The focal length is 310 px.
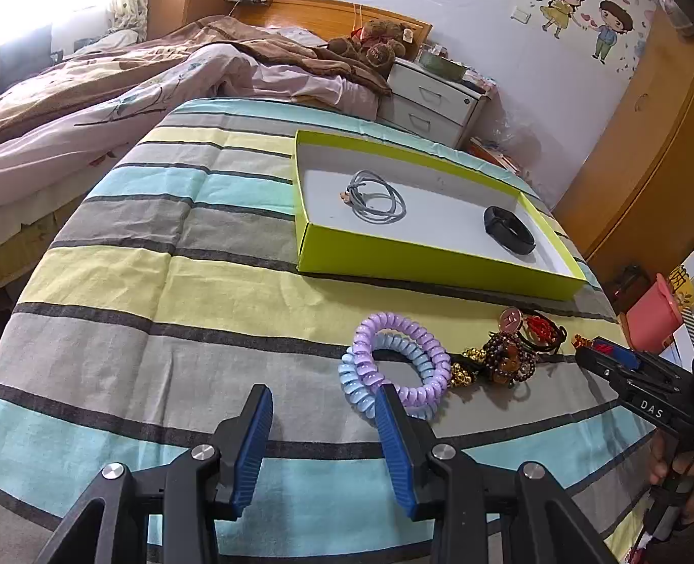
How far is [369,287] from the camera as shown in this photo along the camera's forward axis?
19.1 cm

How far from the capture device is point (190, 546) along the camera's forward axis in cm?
3.8

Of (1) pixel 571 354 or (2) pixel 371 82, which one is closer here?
(1) pixel 571 354

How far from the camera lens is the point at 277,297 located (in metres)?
0.164

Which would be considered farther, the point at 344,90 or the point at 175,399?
the point at 344,90

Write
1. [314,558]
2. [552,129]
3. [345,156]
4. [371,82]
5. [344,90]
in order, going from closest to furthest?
[314,558] → [345,156] → [344,90] → [371,82] → [552,129]

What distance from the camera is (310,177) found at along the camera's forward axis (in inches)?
10.21

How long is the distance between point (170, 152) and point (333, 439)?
0.889 ft

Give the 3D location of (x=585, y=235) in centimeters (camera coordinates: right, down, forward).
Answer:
(87.8, -19.5, 89.0)

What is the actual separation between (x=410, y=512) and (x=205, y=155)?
29.1cm

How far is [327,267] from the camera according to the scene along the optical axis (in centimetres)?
18.2

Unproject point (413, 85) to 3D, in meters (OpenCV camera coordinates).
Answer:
(0.294, -0.840, 1.117)

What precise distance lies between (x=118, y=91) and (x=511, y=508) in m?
0.912

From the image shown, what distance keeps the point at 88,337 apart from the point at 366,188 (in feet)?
0.791

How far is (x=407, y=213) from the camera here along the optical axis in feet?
0.857

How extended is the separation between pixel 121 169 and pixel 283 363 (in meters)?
0.220

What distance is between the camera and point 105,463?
79 millimetres

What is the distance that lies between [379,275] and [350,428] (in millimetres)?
97

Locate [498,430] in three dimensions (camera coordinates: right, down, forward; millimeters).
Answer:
(89, 82, 149)

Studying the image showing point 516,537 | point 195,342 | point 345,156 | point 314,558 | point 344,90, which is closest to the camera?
point 516,537

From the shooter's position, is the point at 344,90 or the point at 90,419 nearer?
the point at 90,419

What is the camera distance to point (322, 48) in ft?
3.643

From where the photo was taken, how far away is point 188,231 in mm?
175
